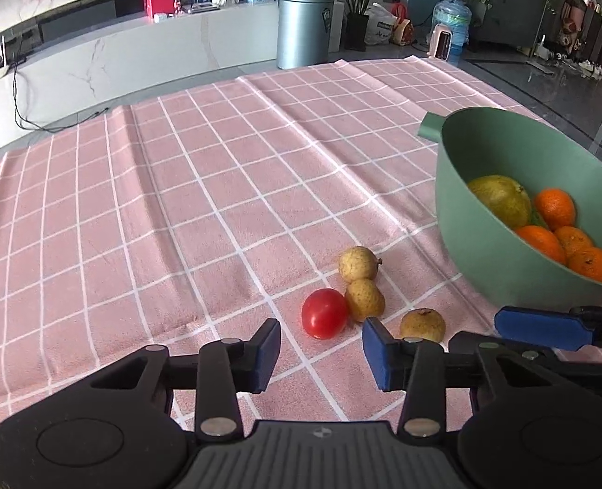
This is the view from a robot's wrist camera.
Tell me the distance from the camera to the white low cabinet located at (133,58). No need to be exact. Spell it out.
one hundred twenty-two centimetres
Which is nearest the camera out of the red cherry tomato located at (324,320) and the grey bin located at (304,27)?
the red cherry tomato
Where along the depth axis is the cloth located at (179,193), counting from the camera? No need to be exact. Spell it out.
twenty-eight centimetres
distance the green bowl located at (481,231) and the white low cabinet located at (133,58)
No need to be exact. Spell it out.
one hundred fifty-six centimetres
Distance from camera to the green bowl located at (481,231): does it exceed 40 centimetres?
nope
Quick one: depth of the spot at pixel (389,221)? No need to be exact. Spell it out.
twenty-six centimetres
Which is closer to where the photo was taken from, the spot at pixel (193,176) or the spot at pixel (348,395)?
the spot at pixel (348,395)
